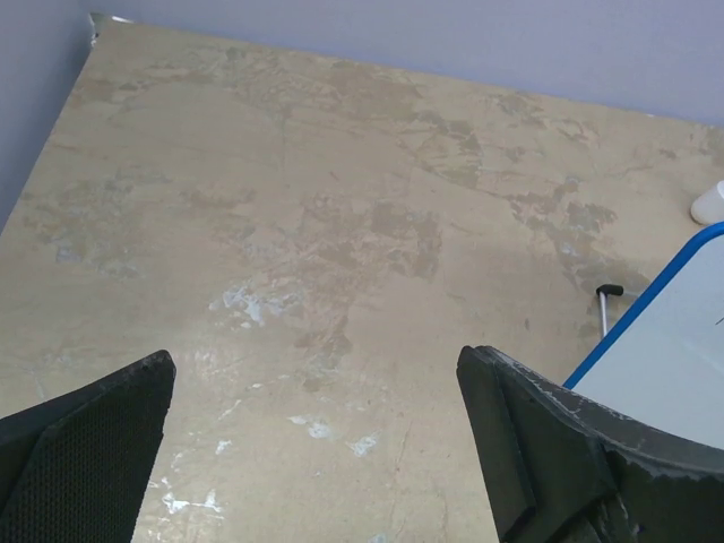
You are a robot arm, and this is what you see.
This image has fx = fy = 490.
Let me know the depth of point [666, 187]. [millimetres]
584 millimetres
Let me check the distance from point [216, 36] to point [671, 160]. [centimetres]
57.9 centimetres
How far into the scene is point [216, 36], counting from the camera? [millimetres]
576 millimetres
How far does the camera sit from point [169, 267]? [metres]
0.419 metres
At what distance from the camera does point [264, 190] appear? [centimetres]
47.8 centimetres
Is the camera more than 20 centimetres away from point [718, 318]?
Yes
